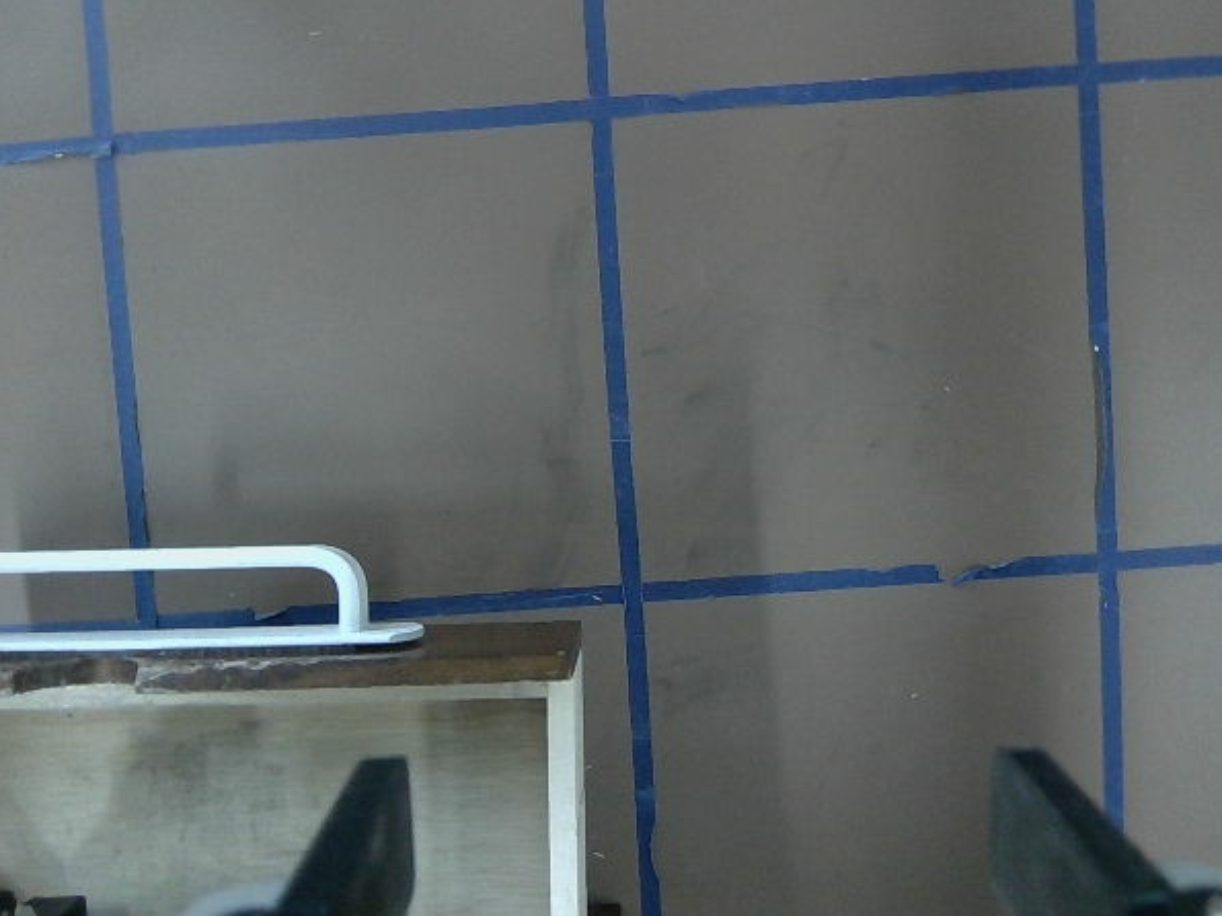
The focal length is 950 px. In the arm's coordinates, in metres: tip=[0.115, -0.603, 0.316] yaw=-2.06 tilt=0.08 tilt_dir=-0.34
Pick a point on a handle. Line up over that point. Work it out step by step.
Handle: pixel (333, 561)
Spot straight below the gripper: (657, 533)
Gap right in the image ≈ -0.117 m
Gap up in the image ≈ 0.010 m (measured parallel to the ground, though from here the point appears below the landing spot)
Image right, in the arm's axes = (cos(yaw), sin(yaw)) = (cos(-2.06), sin(-2.06)) = (-0.470, -0.883)
Image up, in the arm's axes = (-sin(yaw), cos(yaw)) = (0.883, -0.470)
Move = gap right · image right + gap up · image up = -0.117 · (-0.470, -0.883) + 0.010 · (0.883, -0.470) = (0.064, 0.099) m
New position = tip + move = (0.115, -0.603) + (0.064, 0.099) = (0.179, -0.504) m
Distance to move = √(0.064² + 0.099²) = 0.118 m
Lined up before moving (within 0.02 m)? 0.118 ≥ 0.02, so no
